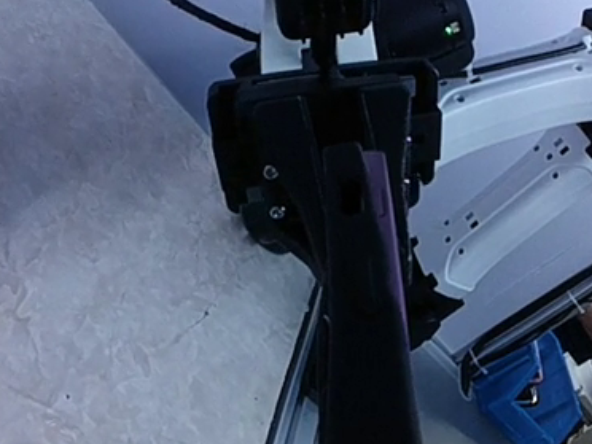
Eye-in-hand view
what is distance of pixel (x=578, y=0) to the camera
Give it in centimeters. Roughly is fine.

58 cm

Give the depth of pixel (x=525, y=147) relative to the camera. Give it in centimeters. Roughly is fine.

66 cm

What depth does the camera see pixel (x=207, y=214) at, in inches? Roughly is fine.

23 in

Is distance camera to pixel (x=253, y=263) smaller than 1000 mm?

yep

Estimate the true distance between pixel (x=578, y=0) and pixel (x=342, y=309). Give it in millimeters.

661 mm

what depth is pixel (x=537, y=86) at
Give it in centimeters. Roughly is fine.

37 cm

